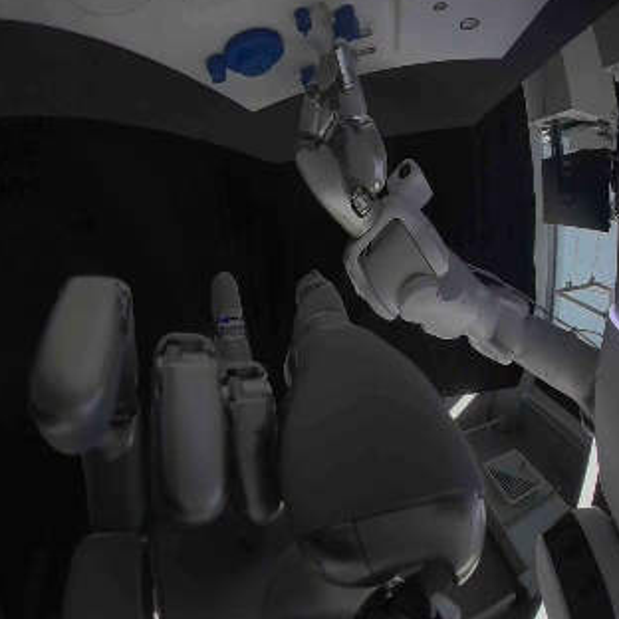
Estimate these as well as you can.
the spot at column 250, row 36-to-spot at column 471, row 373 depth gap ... 110 cm
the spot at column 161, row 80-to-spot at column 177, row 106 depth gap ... 7 cm
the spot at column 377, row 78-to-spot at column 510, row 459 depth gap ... 179 cm
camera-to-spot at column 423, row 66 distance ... 31 cm
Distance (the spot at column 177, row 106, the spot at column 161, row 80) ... 7 cm
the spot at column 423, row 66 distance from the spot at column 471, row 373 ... 135 cm
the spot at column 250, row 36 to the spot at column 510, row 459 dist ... 322 cm
